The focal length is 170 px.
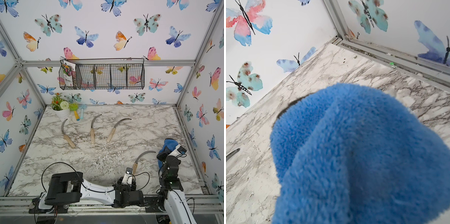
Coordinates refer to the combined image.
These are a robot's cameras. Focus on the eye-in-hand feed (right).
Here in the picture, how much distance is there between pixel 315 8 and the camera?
522 mm

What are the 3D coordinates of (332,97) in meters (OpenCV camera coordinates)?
(-0.003, -0.006, 0.076)

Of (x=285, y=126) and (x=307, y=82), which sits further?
(x=307, y=82)

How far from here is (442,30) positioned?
299mm

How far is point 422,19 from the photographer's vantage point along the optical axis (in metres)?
0.32

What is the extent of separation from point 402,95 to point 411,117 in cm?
21.3

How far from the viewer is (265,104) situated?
474 millimetres

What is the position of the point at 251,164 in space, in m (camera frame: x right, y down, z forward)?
(-0.186, 0.105, 0.336)

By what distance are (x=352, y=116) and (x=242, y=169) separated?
14.37 inches

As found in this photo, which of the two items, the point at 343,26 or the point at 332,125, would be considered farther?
the point at 343,26

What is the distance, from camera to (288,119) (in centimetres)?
8.0

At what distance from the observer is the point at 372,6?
39.6cm

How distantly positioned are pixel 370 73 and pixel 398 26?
0.384ft

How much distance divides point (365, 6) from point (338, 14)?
13.8cm

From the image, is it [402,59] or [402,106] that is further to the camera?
[402,59]

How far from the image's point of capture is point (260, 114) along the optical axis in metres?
0.45

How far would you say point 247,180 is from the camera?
0.31 meters
